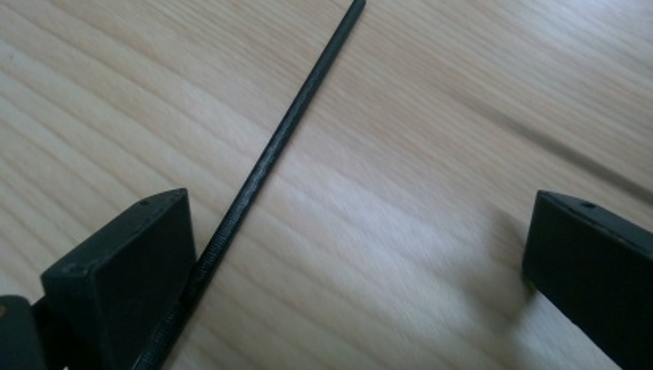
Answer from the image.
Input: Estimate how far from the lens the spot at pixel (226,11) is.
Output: 12.6 cm
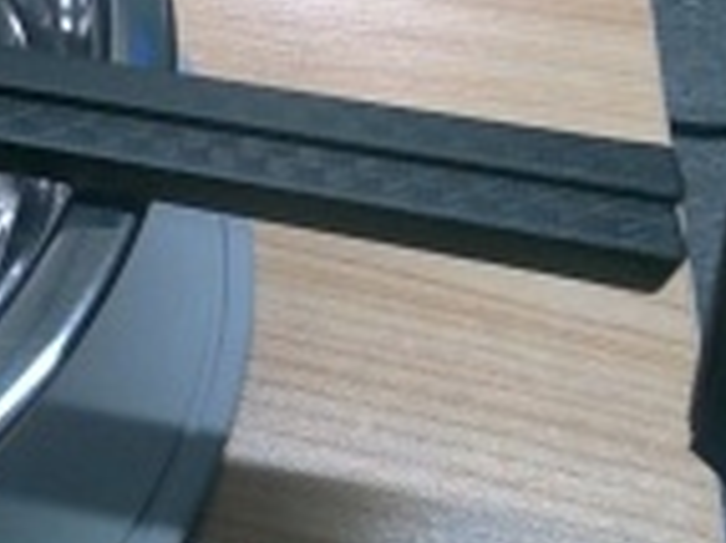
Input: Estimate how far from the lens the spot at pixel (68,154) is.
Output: 9.2 cm
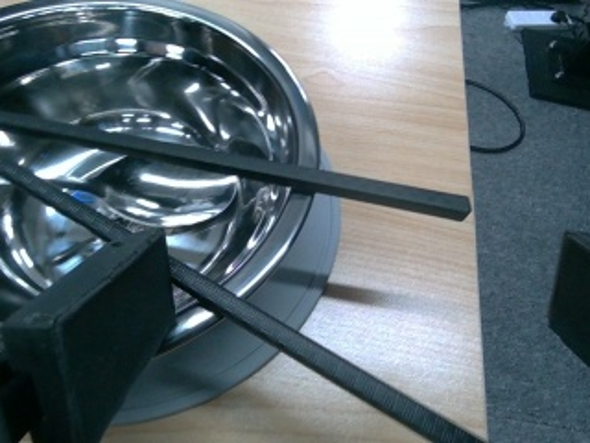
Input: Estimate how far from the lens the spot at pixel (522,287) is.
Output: 84.8 cm
